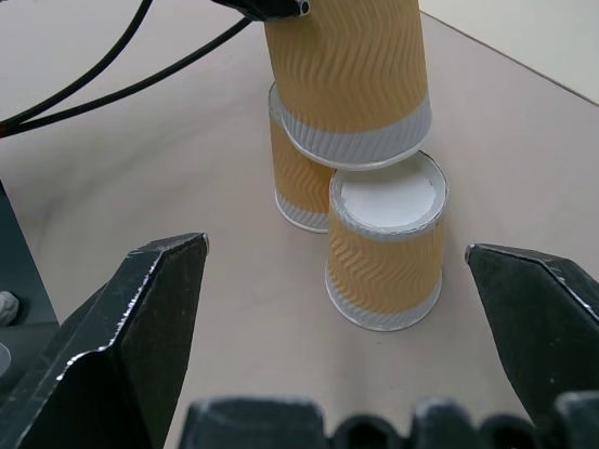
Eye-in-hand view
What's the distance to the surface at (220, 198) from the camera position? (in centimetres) 29.7 cm
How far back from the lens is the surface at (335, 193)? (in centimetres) 18.4 cm
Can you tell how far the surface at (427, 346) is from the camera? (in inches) 8.7 in
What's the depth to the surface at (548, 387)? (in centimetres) 7.2 cm
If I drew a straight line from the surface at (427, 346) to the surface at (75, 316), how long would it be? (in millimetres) 194 mm
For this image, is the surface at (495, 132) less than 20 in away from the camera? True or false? true
